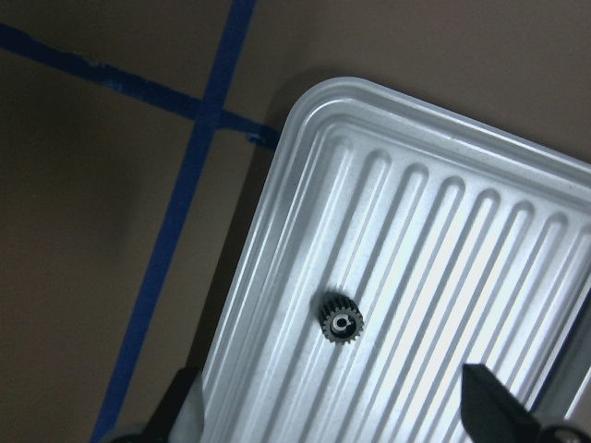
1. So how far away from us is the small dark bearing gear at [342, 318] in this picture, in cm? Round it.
22
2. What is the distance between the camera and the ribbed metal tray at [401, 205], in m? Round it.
0.21
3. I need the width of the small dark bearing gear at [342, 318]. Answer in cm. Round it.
2
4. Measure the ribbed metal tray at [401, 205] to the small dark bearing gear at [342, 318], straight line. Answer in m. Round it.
0.06
